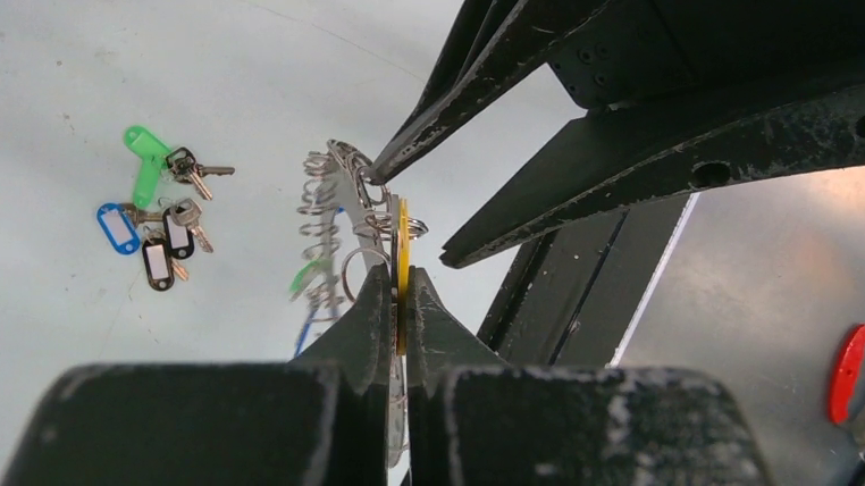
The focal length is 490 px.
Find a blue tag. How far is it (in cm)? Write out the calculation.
Position in the image: (114, 221)
Edge pixels: (103, 204), (133, 253)
Size in pixels = √((133 - 103)² + (253 - 204)²) = 57 px
Actual size ≈ 5.0 cm
Depth = focal length · actual size / size in pixels = 490 · 5.0 / 57 = 43.0 cm
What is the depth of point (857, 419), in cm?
56.6
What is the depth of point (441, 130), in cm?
14.1
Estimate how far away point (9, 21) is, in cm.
41.9
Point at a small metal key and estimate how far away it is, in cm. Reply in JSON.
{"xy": [187, 210], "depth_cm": 44.2}
